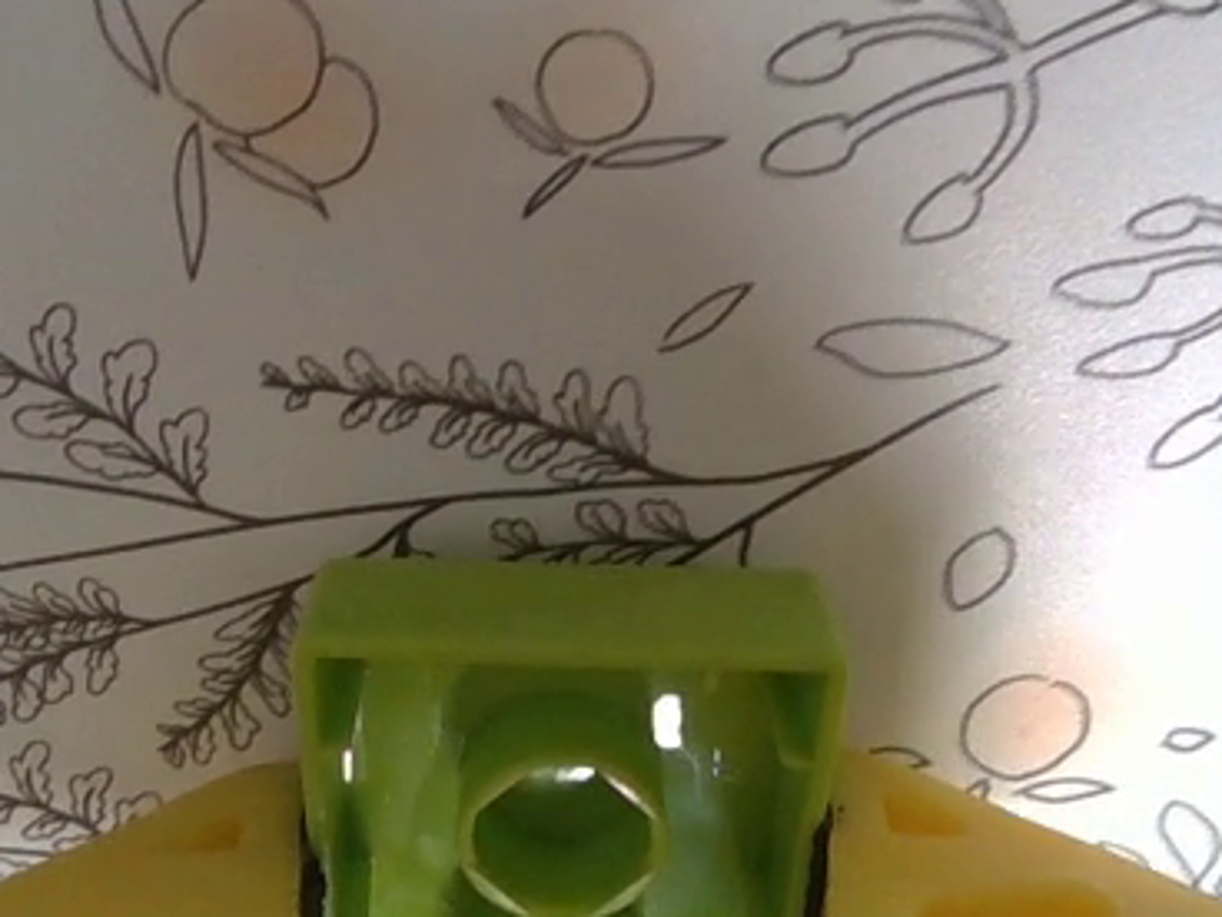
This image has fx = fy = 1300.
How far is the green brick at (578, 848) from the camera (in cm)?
8.5
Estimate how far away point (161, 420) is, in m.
0.084
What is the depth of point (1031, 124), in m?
0.076
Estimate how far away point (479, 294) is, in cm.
8.1
